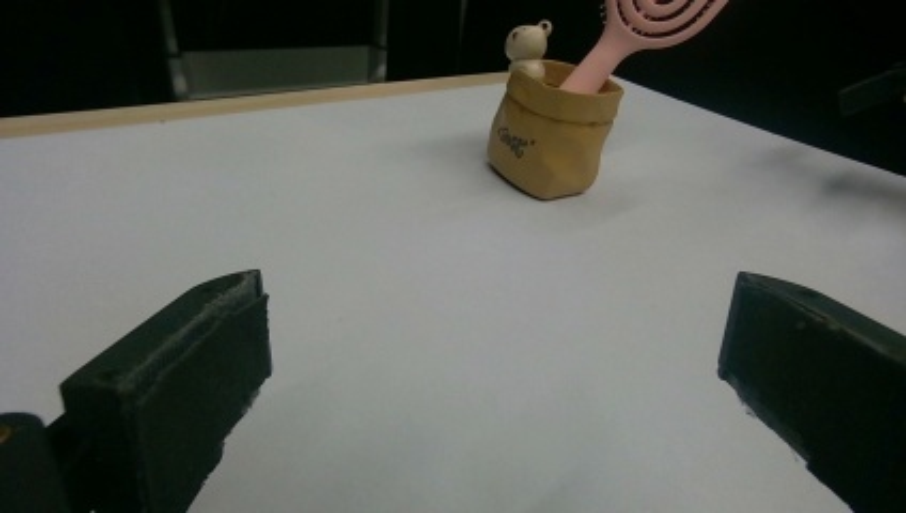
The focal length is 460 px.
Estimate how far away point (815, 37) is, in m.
0.681
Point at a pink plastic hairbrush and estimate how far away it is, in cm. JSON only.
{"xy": [650, 24], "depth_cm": 27.9}
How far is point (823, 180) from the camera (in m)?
0.453
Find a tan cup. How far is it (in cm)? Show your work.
Position in the image: (552, 122)
Endpoints: (498, 113), (602, 147)
Span in pixels = sqrt((602 - 498)^2 + (147 - 113)^2) = 109 px
Physical span: about 7.5 cm
Depth = focal length * physical span / span in pixels = 460 * 7.5 / 109 = 31.7 cm
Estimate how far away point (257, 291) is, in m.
0.083
